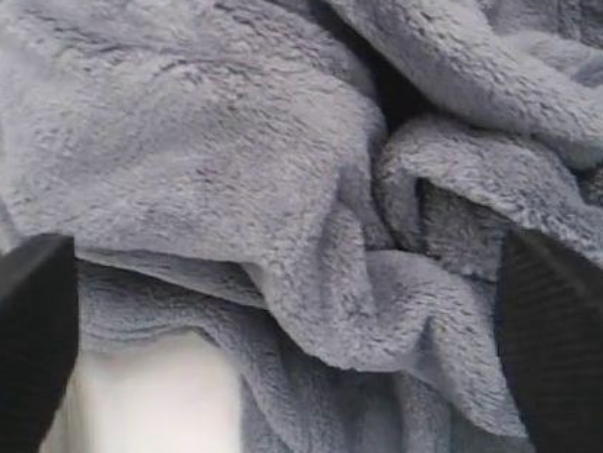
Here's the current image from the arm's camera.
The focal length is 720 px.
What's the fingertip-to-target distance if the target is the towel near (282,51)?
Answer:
7.8 centimetres
